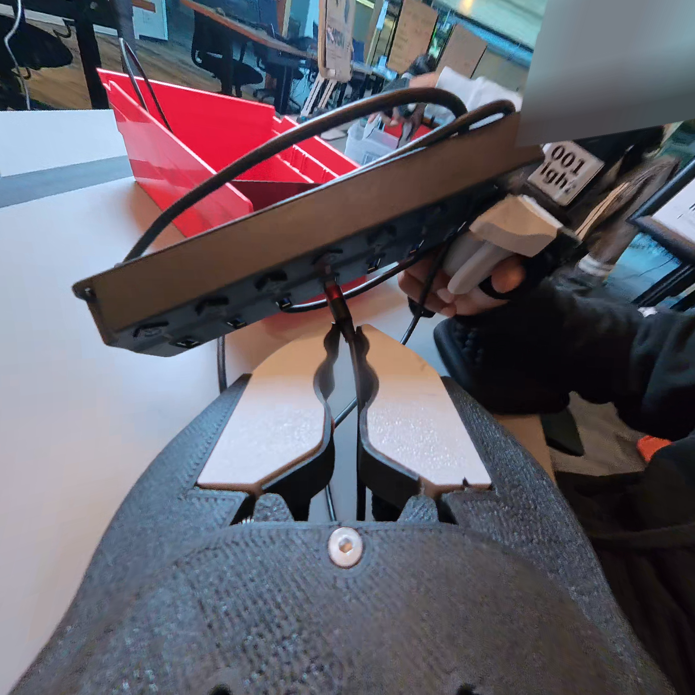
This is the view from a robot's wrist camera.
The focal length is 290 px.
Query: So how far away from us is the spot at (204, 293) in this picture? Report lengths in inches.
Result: about 3.8in
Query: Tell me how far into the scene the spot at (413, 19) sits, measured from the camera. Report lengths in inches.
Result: about 69.1in
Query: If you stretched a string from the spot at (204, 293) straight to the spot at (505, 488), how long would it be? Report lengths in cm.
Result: about 10.1cm
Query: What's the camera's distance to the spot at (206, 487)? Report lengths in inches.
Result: about 2.5in
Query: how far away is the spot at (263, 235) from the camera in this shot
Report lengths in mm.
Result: about 99mm
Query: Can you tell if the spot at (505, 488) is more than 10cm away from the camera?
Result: no
